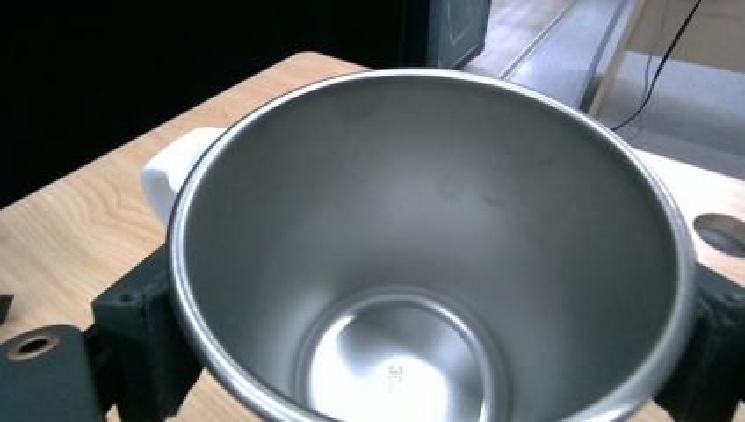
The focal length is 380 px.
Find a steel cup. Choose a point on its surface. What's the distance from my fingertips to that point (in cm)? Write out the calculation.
Where the fingertips would meet: pixel (402, 233), depth ~ 11.2 cm
Steel cup: pixel (431, 255), depth ~ 12.4 cm
Forward = object depth - fingertip depth = 12.4 - 11.2 = 1.2 cm
Right of the fingertips ~ 1.0 cm
Down from the fingertips ~ 0.8 cm
Total distance = sqrt(forward**2 + right**2 + down**2) = sqrt(1.2**2 + 1.0**2 + 0.8**2) = 1.8 cm
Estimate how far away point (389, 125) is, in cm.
10.3
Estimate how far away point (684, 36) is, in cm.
118.3
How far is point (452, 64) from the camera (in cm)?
179.2
